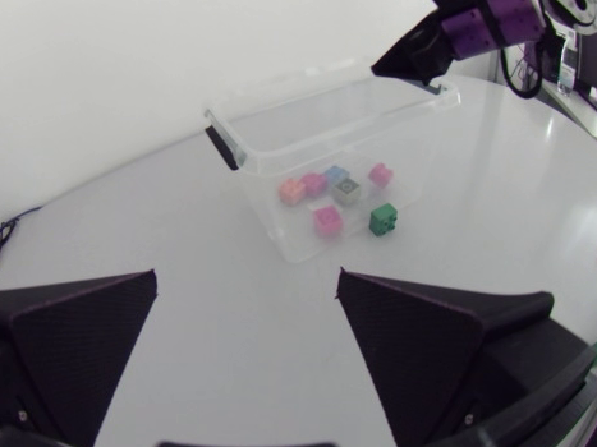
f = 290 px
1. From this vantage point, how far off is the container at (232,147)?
~24.7 centimetres.
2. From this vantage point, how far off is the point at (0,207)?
~42.9 centimetres.
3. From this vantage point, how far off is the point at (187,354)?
~28.3 centimetres.
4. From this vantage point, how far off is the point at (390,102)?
~40.9 centimetres.
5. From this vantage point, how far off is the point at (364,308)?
~9.1 centimetres.
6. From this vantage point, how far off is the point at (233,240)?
~39.6 centimetres.
